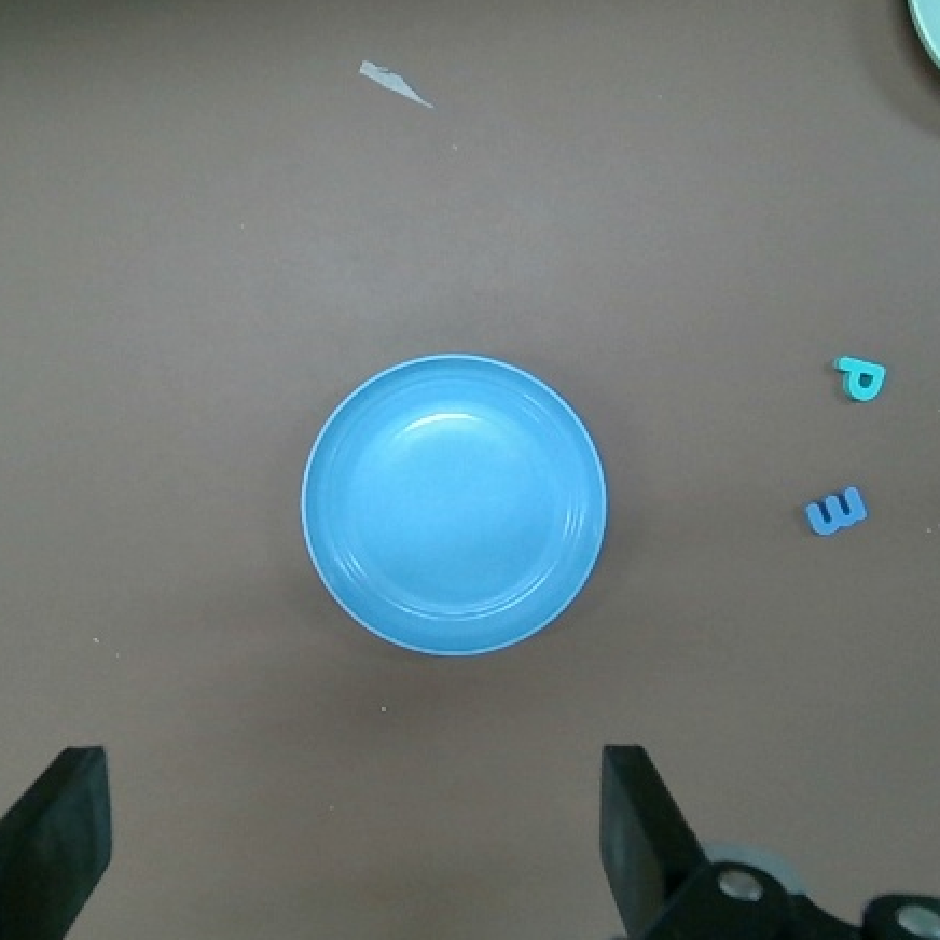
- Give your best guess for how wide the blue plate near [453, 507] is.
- 198 mm
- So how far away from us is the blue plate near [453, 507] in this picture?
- 559 mm
